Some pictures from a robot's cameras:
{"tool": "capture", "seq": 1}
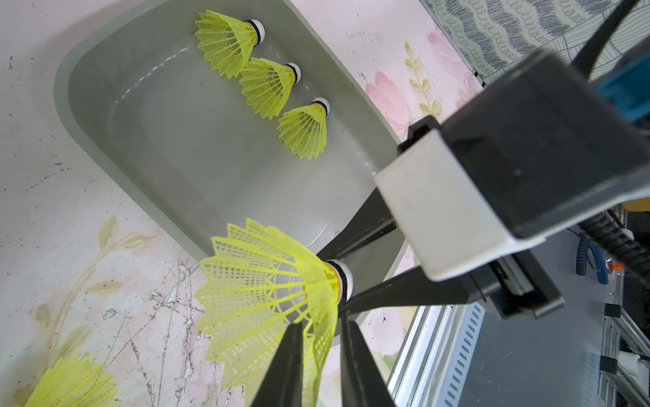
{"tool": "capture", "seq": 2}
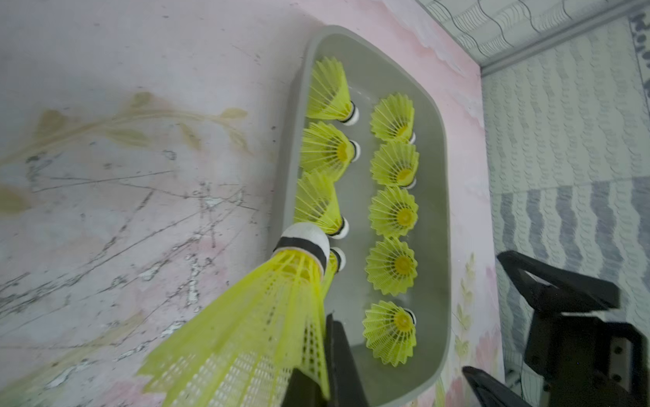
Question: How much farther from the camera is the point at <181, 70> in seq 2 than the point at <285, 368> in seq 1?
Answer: 15.0 cm

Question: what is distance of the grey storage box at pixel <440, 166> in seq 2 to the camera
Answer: 38.1 cm

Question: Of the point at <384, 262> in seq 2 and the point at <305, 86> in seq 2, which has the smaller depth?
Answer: the point at <305, 86> in seq 2

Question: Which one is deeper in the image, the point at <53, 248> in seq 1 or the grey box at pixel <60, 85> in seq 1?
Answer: the point at <53, 248> in seq 1

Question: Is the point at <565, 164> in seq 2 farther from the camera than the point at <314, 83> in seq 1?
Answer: yes

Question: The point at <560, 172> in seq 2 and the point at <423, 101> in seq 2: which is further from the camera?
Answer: the point at <560, 172> in seq 2

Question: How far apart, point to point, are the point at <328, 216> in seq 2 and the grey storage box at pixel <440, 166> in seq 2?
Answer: 22.1 cm

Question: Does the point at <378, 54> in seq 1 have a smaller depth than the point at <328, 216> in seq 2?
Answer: no

